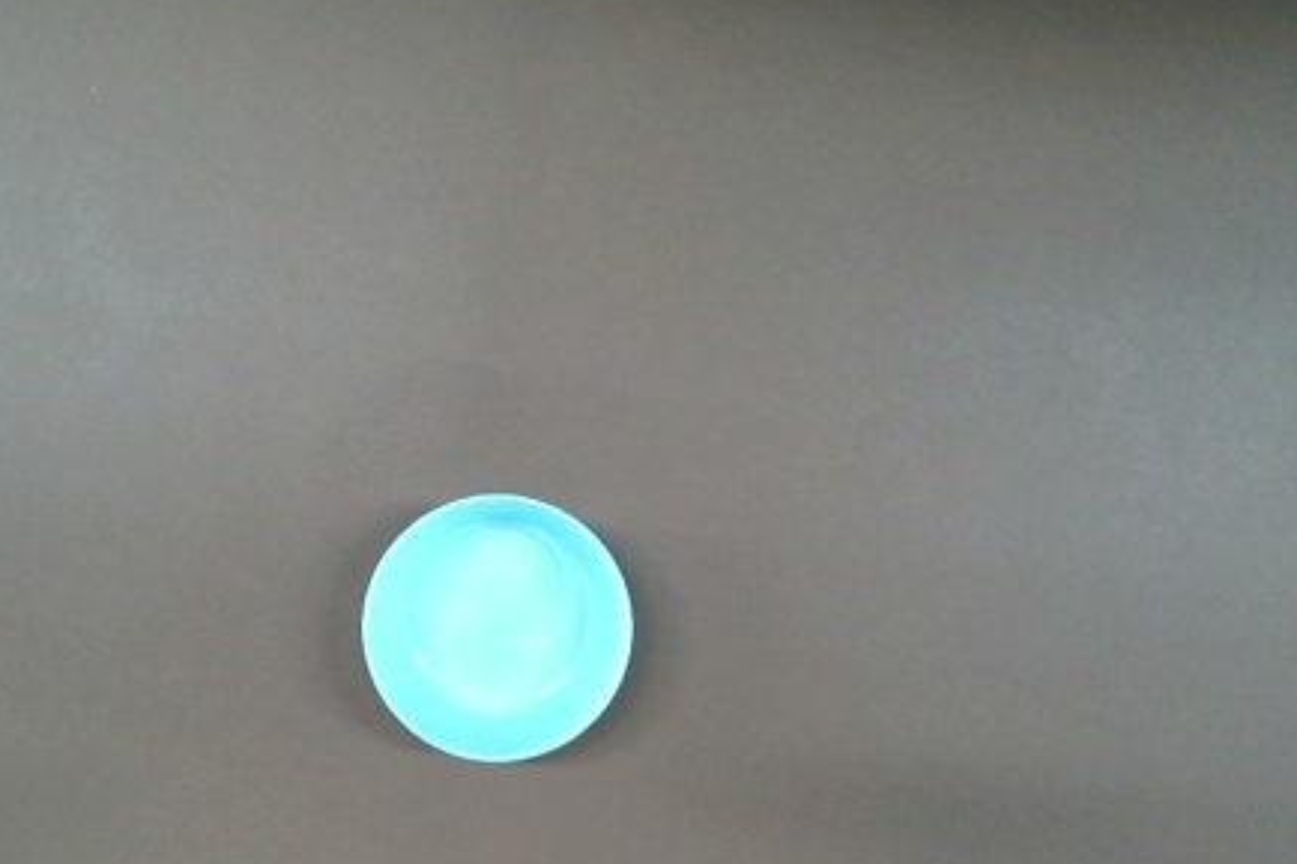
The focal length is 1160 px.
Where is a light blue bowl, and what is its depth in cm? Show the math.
Position in the image: (497, 617)
Edges: (363, 627), (632, 627)
Span in the image = 632 − 363 = 269 px
Physical span ≈ 12.2 cm
Distance = focal length × physical span / span in the image = 1160 × 12.2 / 269 = 52.6 cm
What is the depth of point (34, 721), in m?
0.566
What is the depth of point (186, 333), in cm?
54.7
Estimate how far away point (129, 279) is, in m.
0.545
